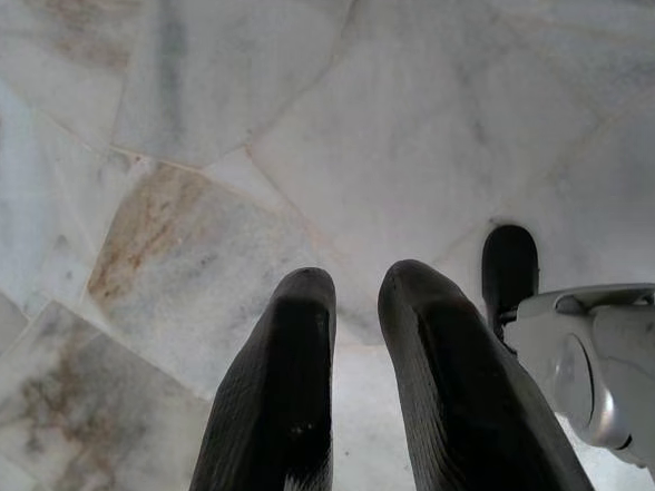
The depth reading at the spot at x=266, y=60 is 70.8 cm.
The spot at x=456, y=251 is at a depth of 65.2 cm.
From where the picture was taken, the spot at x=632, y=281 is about 60.5 cm away.
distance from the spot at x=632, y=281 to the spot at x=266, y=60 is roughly 61.6 cm
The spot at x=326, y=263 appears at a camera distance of 69.4 cm.
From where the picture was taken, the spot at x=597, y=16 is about 61.1 cm away.
